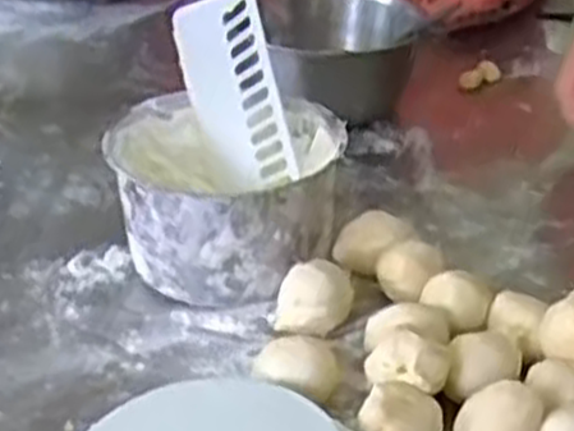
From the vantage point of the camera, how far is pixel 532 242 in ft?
2.301

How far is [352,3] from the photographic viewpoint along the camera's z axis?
0.946 m

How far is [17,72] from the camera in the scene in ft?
3.521

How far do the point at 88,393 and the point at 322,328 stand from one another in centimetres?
14.0

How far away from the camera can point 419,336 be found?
1.748ft

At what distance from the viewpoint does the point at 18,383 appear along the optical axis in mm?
596

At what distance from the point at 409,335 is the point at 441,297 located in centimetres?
7.1

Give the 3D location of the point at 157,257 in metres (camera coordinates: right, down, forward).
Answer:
(-0.081, 0.027, 0.635)

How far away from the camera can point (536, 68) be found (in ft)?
3.316

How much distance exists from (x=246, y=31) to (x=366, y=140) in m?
0.243

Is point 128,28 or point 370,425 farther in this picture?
point 128,28

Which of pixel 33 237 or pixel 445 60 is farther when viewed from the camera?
pixel 445 60

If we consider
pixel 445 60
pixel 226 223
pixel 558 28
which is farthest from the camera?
pixel 558 28

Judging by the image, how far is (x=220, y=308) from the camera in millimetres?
634

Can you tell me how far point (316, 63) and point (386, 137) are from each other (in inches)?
3.75

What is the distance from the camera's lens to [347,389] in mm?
567

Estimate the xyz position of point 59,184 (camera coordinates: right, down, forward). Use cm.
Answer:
(-17.6, -2.4, 79.2)

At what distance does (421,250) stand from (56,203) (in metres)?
0.299

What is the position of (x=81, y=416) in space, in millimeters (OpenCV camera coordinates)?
(-114, 112, 564)

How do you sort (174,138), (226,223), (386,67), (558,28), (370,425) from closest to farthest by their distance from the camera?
(370,425) → (226,223) → (174,138) → (386,67) → (558,28)

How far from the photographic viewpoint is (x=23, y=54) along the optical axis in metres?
1.071

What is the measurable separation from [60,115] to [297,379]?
1.487 ft

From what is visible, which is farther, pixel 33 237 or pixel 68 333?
pixel 33 237
